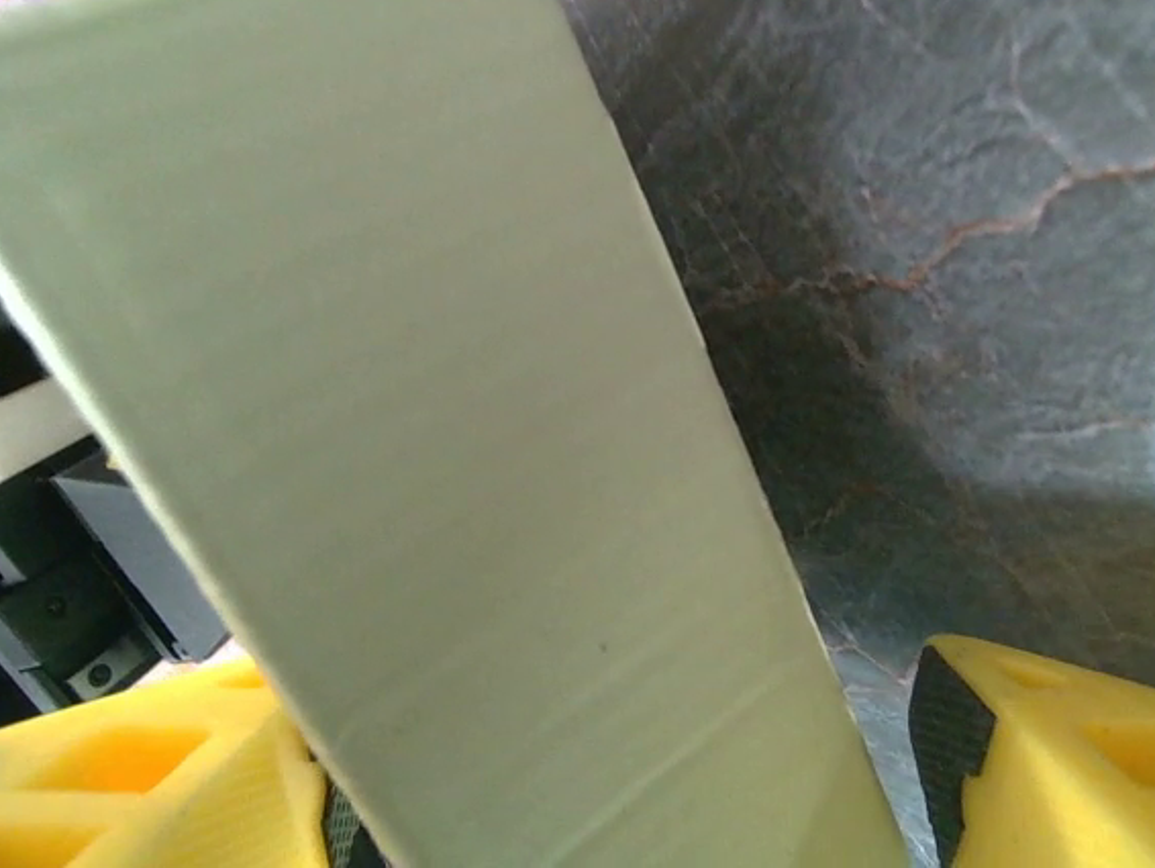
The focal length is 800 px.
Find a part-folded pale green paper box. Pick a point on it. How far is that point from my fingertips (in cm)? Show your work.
Where the fingertips would meet: pixel (642, 671), depth ≈ 9.3 cm
Part-folded pale green paper box: pixel (319, 235), depth ≈ 5.7 cm
Ahead = object depth - fingertip depth = 5.7 - 9.3 = -3.6 cm
Right of the fingertips ≈ -2.3 cm
Down from the fingertips ≈ -4.5 cm
Distance = sqrt(ahead^2 + right^2 + down^2) = sqrt((-3.6)^2 + (-2.3)^2 + (-4.5)^2) = 6.2 cm
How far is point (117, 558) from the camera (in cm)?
20.7
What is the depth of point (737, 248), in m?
0.097
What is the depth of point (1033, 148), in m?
0.064
